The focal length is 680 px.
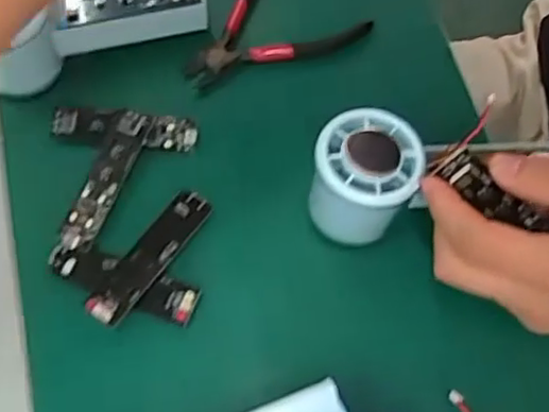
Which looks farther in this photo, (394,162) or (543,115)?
(543,115)

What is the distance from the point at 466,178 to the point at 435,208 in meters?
0.021

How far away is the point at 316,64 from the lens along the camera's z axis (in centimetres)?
44.6

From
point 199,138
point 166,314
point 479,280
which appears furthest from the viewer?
point 199,138

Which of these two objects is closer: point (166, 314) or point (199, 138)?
point (166, 314)

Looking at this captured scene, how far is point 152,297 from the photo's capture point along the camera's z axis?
38.3cm

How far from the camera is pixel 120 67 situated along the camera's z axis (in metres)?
0.451

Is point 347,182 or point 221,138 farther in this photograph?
point 221,138

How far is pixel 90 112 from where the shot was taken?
0.427m

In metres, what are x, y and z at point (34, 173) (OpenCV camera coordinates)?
(-0.160, -0.022, 0.453)

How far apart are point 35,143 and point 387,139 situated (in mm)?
239

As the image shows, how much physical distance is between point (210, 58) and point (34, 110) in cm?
12.2

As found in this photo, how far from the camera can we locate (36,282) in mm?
446

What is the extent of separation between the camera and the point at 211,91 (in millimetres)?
431

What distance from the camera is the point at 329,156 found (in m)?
0.349

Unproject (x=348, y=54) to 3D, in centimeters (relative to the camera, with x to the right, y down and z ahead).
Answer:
(4.9, -10.0, 44.7)

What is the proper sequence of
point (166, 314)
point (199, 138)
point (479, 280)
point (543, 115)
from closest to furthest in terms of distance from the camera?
1. point (479, 280)
2. point (166, 314)
3. point (199, 138)
4. point (543, 115)

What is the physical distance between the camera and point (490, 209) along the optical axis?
352 millimetres

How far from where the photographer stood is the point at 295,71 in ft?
1.457

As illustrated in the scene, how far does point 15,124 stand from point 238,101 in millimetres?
150

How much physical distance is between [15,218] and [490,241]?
1.007 ft

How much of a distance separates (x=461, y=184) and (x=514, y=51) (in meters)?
0.299

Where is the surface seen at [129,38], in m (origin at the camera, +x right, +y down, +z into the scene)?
(-0.094, -0.108, 0.439)
